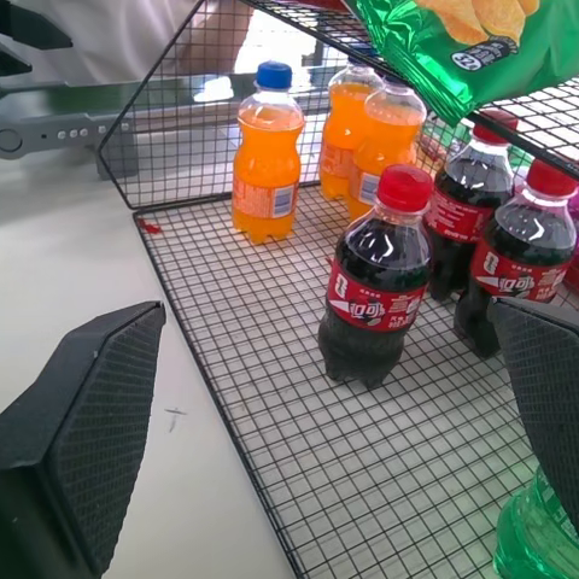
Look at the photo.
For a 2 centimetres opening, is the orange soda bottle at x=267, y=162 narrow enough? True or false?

false

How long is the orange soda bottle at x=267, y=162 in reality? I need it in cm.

16.0 centimetres

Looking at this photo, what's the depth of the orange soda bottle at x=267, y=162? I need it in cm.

40.7 centimetres

